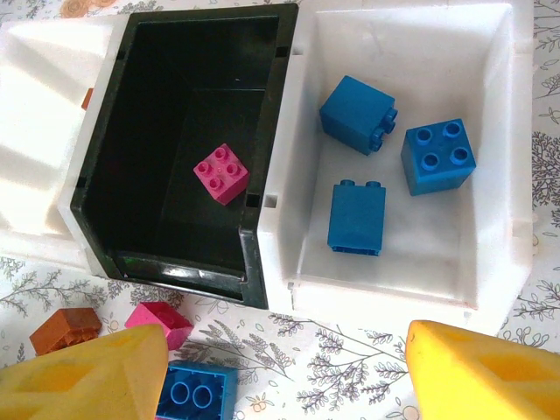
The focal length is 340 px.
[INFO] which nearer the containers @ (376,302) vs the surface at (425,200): The containers @ (376,302)
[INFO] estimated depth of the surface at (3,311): 295 mm
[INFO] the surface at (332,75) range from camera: 244 mm
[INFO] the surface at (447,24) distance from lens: 188 mm
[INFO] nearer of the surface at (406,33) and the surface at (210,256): The surface at (406,33)
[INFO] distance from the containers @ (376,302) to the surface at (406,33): 155 mm
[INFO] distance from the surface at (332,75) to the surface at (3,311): 340 mm
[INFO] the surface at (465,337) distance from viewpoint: 78 mm
